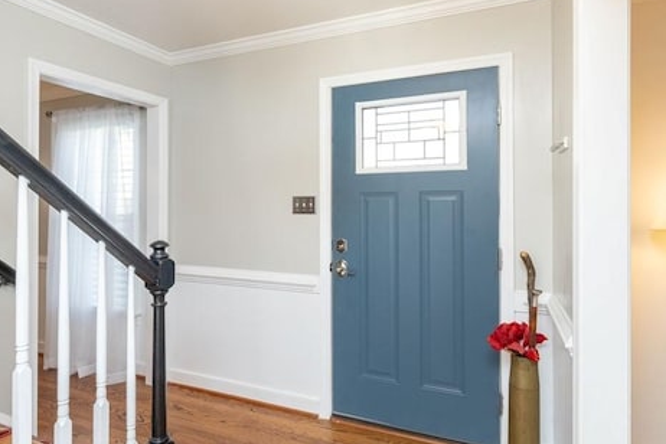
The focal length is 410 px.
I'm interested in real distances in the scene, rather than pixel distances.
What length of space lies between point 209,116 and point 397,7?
1.44 meters

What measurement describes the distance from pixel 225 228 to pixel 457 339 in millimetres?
1632

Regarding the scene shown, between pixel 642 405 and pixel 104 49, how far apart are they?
3.47 metres

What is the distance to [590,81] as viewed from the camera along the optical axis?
135 centimetres

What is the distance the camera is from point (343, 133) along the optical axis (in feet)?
8.15

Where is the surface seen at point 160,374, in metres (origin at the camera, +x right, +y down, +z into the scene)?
(-0.69, 0.60, 1.66)

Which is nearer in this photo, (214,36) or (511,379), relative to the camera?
(511,379)

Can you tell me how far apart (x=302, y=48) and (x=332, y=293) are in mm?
1555

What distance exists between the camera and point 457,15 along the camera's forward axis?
2214mm

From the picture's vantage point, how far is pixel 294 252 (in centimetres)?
265

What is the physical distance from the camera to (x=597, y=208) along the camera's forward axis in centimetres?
137

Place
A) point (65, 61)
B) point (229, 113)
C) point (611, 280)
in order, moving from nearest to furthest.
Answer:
1. point (611, 280)
2. point (65, 61)
3. point (229, 113)

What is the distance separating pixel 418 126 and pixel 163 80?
1.88 meters

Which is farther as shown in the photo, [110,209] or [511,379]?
[110,209]

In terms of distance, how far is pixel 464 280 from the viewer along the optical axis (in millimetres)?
2245

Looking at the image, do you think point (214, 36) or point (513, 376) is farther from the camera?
point (214, 36)

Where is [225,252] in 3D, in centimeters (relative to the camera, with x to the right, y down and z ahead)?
(-75, 21, 285)

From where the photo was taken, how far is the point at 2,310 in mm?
2026

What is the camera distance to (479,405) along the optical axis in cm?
225

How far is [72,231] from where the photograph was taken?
10.3 feet

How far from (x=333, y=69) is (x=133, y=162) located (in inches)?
68.6

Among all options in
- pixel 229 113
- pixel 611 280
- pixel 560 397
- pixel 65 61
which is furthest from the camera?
pixel 229 113

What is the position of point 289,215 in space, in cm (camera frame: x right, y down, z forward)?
(-29, -5, 265)
